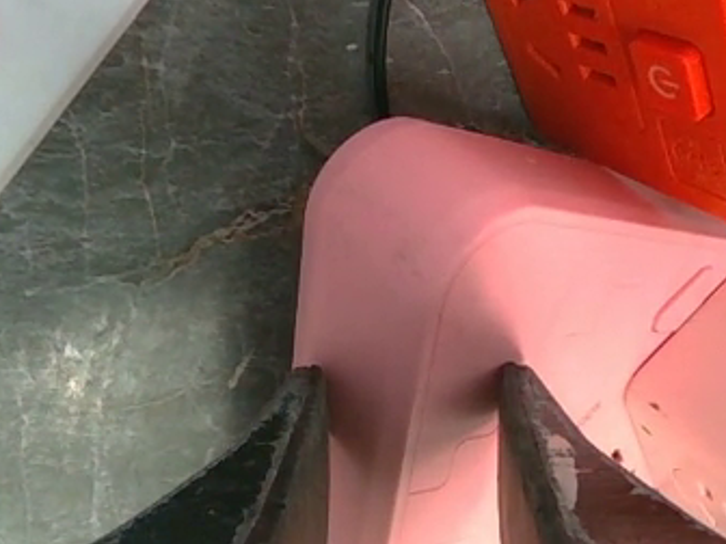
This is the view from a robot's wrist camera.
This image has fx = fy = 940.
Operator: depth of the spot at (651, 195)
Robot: Depth: 16 cm.
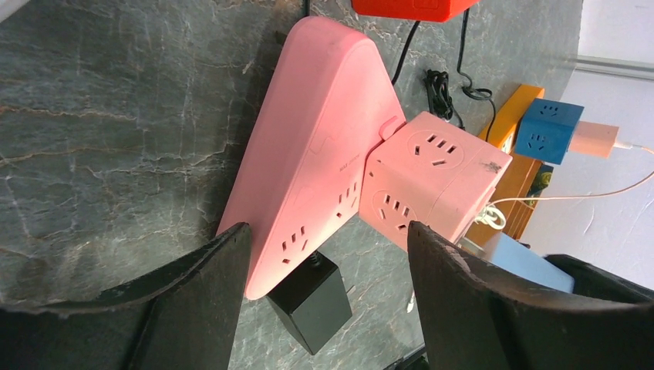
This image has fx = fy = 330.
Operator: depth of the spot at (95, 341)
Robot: Depth: 5 cm.
